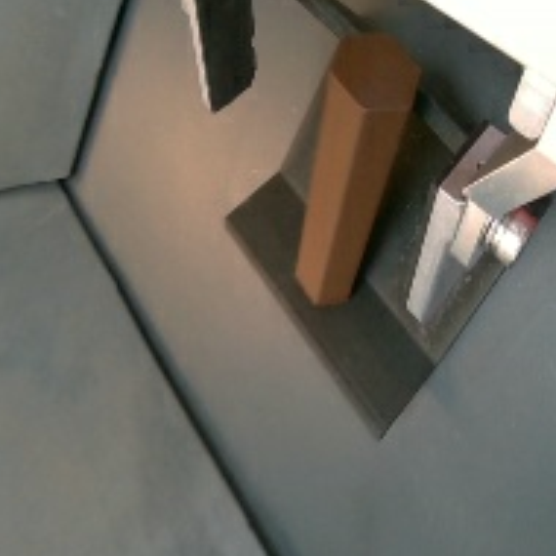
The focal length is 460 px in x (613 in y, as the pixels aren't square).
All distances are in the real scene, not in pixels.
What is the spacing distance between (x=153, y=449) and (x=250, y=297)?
10.7cm

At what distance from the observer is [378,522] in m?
0.256

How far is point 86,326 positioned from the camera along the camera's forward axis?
0.355m

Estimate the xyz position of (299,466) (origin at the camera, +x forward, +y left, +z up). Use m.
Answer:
(0.285, -0.014, -0.088)

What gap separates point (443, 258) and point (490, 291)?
0.112m

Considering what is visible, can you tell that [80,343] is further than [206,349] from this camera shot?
Yes

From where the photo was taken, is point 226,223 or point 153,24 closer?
point 226,223

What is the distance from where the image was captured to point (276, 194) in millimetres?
260

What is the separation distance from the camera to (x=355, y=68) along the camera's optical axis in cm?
15.3

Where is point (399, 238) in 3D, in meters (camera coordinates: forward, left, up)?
(0.227, -0.061, 0.015)

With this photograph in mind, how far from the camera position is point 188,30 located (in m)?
0.306

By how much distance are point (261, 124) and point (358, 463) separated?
16.1 centimetres

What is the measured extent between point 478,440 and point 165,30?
27.8cm

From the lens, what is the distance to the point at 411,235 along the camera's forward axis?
22.4 centimetres

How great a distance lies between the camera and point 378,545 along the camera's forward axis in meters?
0.258

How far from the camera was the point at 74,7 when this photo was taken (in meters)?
0.334

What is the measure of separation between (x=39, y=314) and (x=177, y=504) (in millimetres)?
159

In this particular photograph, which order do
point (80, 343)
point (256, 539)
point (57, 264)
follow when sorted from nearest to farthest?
point (256, 539)
point (80, 343)
point (57, 264)

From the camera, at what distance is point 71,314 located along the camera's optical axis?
358 mm

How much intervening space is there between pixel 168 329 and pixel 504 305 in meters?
0.232

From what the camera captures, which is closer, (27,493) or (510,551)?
(510,551)

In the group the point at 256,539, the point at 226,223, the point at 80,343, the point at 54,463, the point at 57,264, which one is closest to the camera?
the point at 226,223

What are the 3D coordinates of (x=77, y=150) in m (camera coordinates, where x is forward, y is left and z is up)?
(0.392, 0.171, 0.082)
